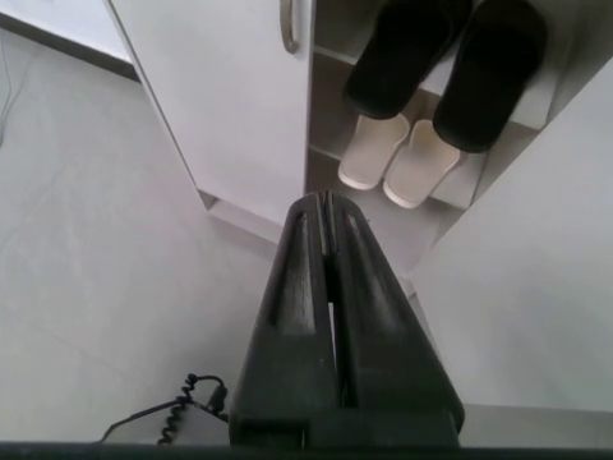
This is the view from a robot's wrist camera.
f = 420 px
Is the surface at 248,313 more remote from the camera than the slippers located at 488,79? yes
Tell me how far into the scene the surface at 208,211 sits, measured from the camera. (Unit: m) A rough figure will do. around 0.96 meters
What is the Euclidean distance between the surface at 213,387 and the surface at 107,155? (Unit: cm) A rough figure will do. around 63 centimeters
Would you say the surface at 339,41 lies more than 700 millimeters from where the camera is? no
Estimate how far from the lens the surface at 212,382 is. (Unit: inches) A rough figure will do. around 34 inches
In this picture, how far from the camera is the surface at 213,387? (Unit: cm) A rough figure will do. around 86 centimeters
